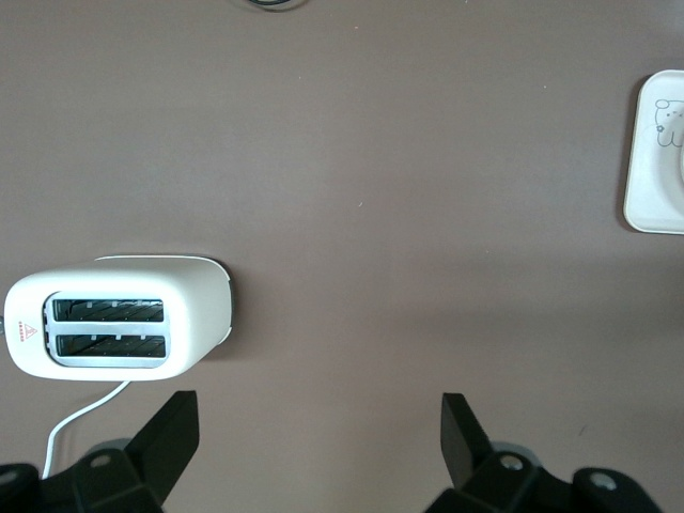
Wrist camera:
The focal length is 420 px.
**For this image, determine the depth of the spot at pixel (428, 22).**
57.0 centimetres

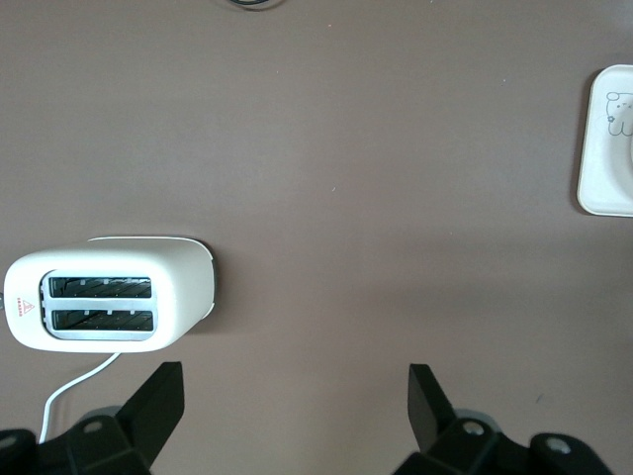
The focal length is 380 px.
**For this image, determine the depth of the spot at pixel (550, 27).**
56.5 centimetres

